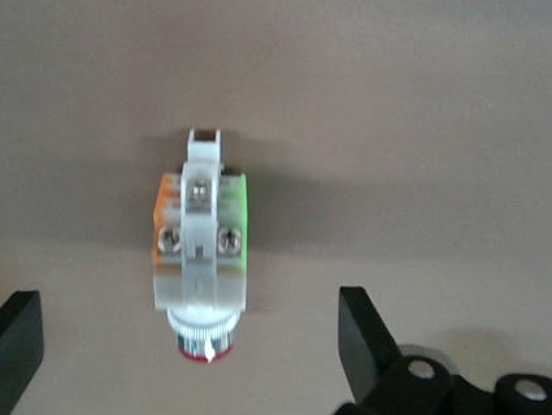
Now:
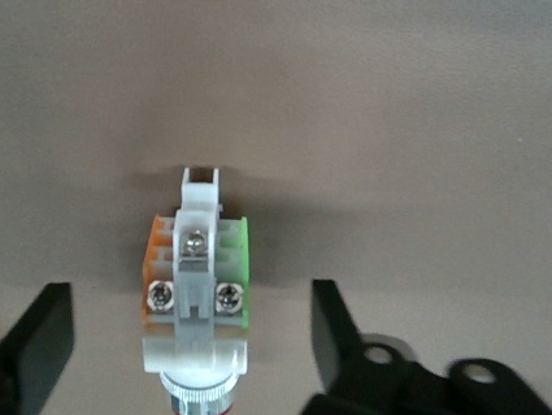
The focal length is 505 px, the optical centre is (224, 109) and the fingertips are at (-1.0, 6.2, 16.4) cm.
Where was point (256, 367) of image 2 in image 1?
[255, 318]
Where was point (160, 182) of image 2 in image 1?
[167, 144]
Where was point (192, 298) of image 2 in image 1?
[197, 240]
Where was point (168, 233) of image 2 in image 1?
[175, 187]
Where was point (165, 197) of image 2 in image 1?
[173, 156]
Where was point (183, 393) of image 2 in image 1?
[188, 331]
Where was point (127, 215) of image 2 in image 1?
[138, 173]
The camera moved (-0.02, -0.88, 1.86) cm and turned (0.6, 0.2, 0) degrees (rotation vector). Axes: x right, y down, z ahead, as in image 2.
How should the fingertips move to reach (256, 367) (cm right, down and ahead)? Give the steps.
Same point in image 1: (255, 318)
Lens distortion: small
Without the rotation = (255, 318) rotated by (-0.6, -0.2, 0) degrees = (253, 324)
Parallax in y = 324 - 367 = -43 px
Pixels from centre = 324 - 109 = 215 px
Depth = (focal length · move down - pixels from centre · move ahead) / parallax = (505 · (-0.88) - 215 · 1.86) / (-43) = (-444.4 - 399.9) / (-43) = -844.3 / (-43) = 19.6 cm
Right of the camera = (x - centre x) · depth / focal length = (256 - 224) · 19.6 / 505 = 1.2 cm
Down from the camera = (y - centre y) · depth / focal length = (367 - 109) · 19.6 / 505 = 10.0 cm
From the fingertips = (right, down, depth) - fingertips = (1.2, 10.0, 19.6) - (-1.0, 6.2, 16.4) = (2.2, 3.8, 3.2) cm
If I closed now, would that point be between the fingertips? no
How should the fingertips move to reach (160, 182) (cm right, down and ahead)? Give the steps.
Same point in image 1: (167, 144)
Lens distortion: small
Without the rotation = (167, 144) rotated by (-0.6, -0.2, 0) degrees = (165, 149)
Parallax in y = 149 - 182 = -33 px
Pixels from centre = 149 - 109 = 40 px
Depth = (focal length · move down - pixels from centre · move ahead) / parallax = (505 · (-0.88) - 40 · 1.86) / (-33) = (-444.4 - 74.4) / (-33) = -518.8 / (-33) = 15.7 cm
Right of the camera = (x - centre x) · depth / focal length = (160 - 224) · 15.7 / 505 = -2.0 cm
Down from the camera = (y - centre y) · depth / focal length = (182 - 109) · 15.7 / 505 = 2.3 cm
From the fingertips = (right, down, depth) - fingertips = (-2.0, 2.3, 15.7) - (-1.0, 6.2, 16.4) = (-1.0, -3.9, -0.7) cm
If I closed now, would that point be between the fingertips? no
